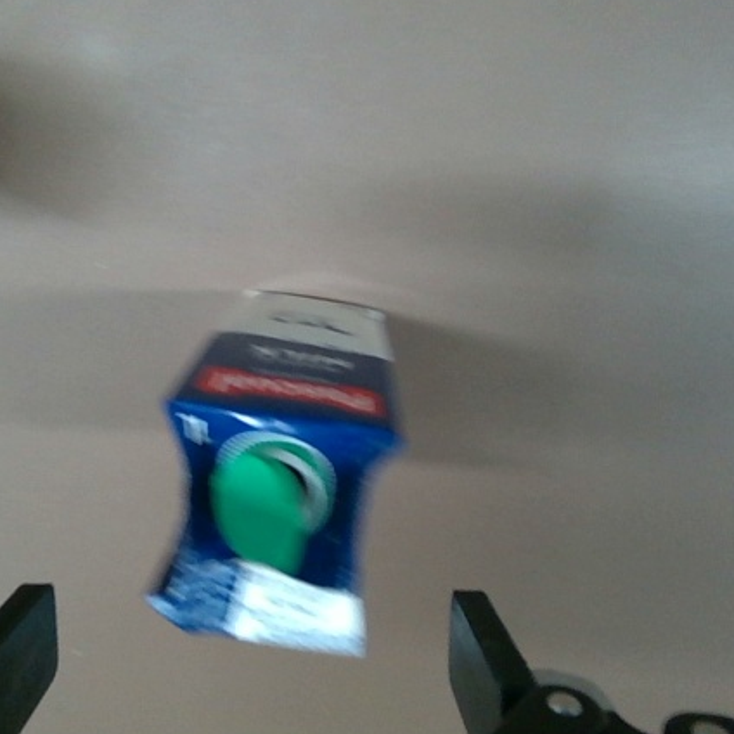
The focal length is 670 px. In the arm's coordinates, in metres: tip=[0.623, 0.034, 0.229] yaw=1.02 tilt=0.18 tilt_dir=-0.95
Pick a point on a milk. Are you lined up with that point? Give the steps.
Milk: pixel (281, 470)
Spot straight below the gripper: (266, 570)
Error right in the image ~ 0.004 m
Error up in the image ~ 0.027 m
Image right, in the arm's axes = (cos(yaw), sin(yaw)) = (cos(1.02), sin(1.02)) = (0.523, 0.852)
Image up, in the arm's axes = (-sin(yaw), cos(yaw)) = (-0.852, 0.523)
Move = error right * image right + error up * image up = 0.004 * (0.523, 0.852) + 0.027 * (-0.852, 0.523) = (-0.021, 0.018) m
Target = tip + move = (0.623, 0.034) + (-0.021, 0.018) = (0.602, 0.052) m
Distance to move = sqrt((-0.021)**2 + 0.018**2) = 0.028 m
Lined up (within 0.02 m)? 0.028 >= 0.02, so no
